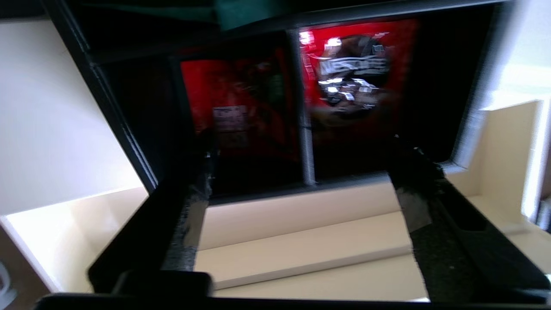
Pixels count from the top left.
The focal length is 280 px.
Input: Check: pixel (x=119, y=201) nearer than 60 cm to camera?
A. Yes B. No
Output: A.
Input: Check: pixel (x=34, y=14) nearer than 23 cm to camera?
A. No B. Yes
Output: B.
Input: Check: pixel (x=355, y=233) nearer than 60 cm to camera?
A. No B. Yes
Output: B.
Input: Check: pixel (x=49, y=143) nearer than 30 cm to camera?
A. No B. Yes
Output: B.
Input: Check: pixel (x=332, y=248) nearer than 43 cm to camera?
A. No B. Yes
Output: B.
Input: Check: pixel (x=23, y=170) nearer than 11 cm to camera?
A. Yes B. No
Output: B.
